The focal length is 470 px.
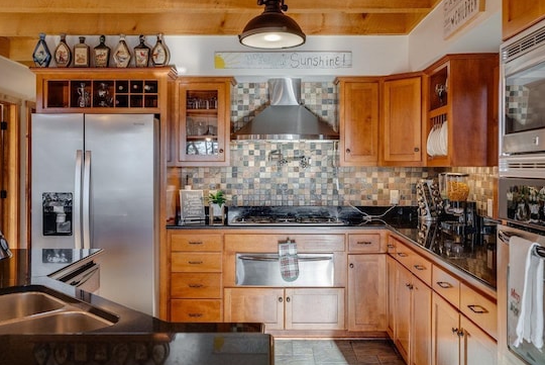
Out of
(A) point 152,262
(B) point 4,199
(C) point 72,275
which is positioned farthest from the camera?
(B) point 4,199

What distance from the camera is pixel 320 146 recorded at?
4421 mm

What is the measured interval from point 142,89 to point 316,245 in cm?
195

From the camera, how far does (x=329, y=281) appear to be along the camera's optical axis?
12.6ft

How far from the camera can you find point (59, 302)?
1.65m

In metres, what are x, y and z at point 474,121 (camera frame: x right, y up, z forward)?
(1.41, 0.42, 3.24)

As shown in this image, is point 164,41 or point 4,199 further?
point 4,199

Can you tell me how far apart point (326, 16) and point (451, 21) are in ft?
4.64

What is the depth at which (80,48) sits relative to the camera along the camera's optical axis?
4091mm

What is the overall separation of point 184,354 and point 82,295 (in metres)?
0.85

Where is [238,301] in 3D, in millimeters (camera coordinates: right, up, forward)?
(-276, -977, 3859)

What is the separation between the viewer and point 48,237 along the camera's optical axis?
3.83m

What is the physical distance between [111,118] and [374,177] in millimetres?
2375

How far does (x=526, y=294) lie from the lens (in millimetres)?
1443

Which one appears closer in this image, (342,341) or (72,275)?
(72,275)

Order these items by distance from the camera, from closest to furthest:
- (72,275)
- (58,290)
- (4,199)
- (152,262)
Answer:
1. (58,290)
2. (72,275)
3. (152,262)
4. (4,199)

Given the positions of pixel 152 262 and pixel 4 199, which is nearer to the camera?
pixel 152 262

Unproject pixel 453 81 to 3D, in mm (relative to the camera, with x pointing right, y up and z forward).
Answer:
(1260, 702, 3238)

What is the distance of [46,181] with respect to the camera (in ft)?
12.6

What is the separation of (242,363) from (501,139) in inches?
52.2

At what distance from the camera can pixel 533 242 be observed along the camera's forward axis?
57.7 inches

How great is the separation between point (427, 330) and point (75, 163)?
2.90 meters

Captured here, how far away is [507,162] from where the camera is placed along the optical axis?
5.54 feet
